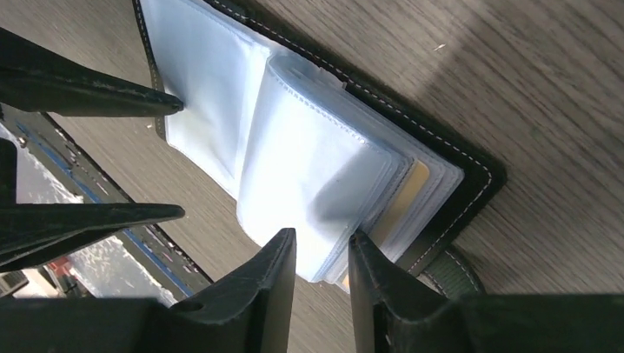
depth gap the spot at pixel (402, 120) vs the spot at pixel (276, 333): 2.2 cm
depth gap the spot at pixel (49, 107) vs the spot at pixel (581, 224): 6.8 cm
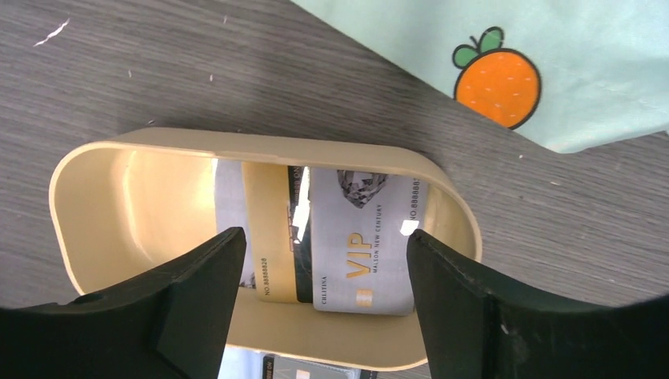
depth gap the spot at pixel (63, 127) vs the spot at pixel (605, 151): 3.0 cm
depth gap the spot at pixel (56, 50) vs the spot at pixel (170, 338): 8.9 cm
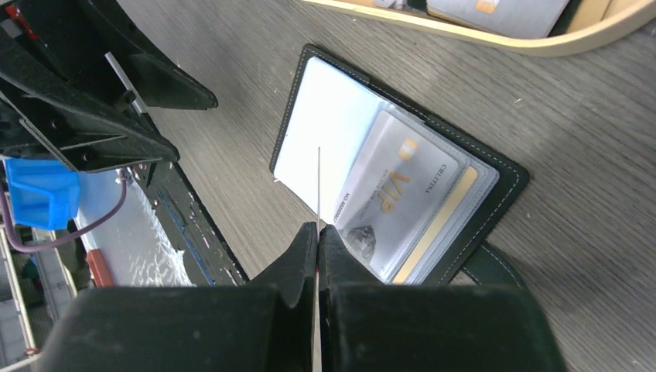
depth gap the spot at pixel (215, 280) vs the spot at pixel (550, 177): 23.8 cm
depth gap the spot at pixel (25, 263) vs the spot at pixel (621, 52): 329.9 cm
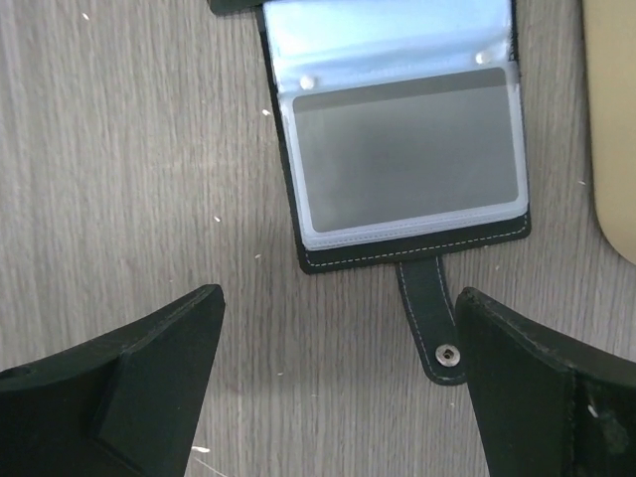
depth gap the spot at pixel (411, 350) vs the spot at pixel (469, 191): 2.7 cm
